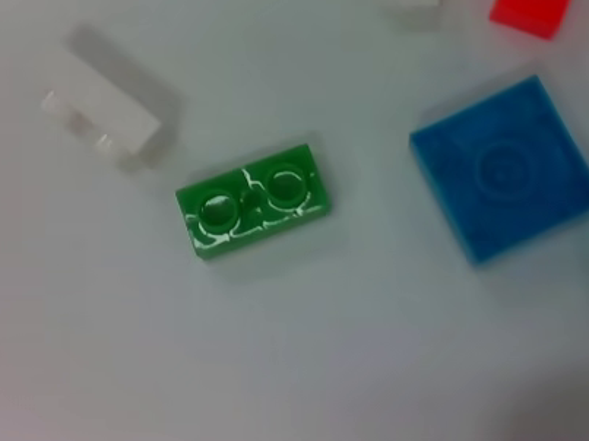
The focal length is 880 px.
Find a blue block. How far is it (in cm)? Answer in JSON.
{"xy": [506, 170], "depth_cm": 19.4}
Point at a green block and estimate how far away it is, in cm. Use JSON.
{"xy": [246, 205], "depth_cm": 19.2}
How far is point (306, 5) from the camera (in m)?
0.214
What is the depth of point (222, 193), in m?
0.192
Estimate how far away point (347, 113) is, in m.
0.208
